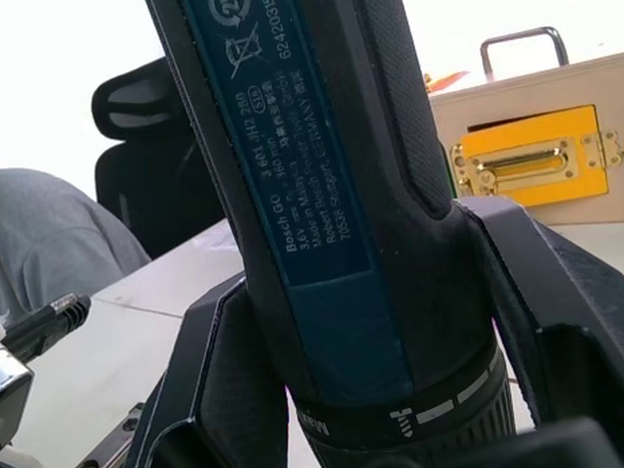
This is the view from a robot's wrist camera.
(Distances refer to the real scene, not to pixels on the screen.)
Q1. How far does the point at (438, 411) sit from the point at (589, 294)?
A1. My estimate is 0.029 meters.

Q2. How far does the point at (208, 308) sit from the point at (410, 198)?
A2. My estimate is 0.036 meters.

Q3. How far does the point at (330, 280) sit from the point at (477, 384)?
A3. My estimate is 0.030 meters.

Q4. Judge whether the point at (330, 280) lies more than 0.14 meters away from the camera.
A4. no

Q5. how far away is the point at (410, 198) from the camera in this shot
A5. Looks like 0.071 meters.

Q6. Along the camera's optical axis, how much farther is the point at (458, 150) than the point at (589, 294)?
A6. The point at (458, 150) sits 0.347 meters further back.

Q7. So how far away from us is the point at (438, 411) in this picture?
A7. Close to 0.079 meters.

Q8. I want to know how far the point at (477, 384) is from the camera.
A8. Roughly 0.081 meters from the viewpoint.

